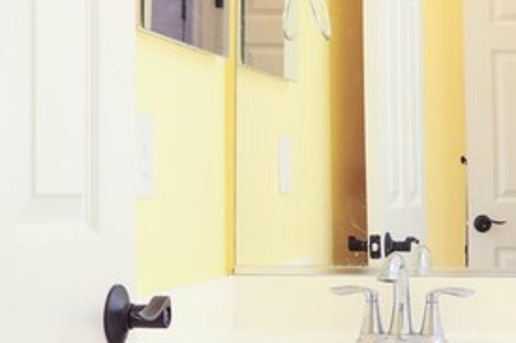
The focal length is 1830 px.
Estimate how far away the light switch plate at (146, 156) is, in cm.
271.5
